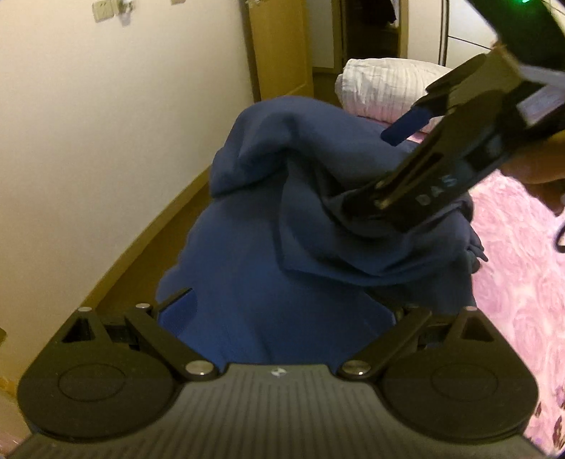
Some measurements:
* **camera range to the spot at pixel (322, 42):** 244.3 centimetres.
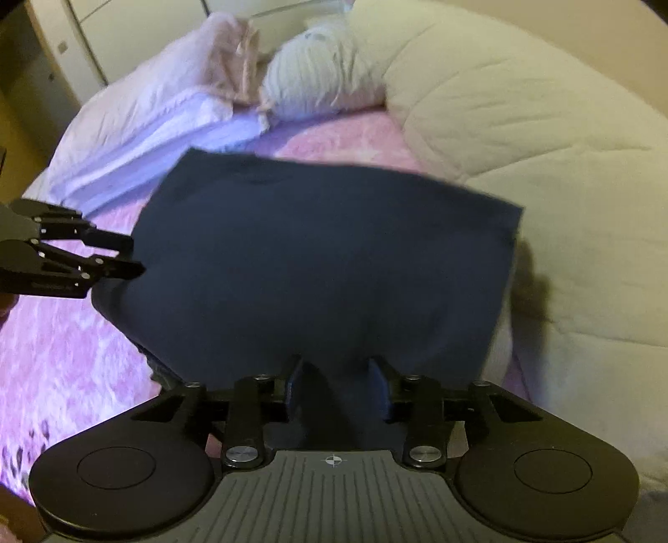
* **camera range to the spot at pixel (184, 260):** 20.8 centimetres.
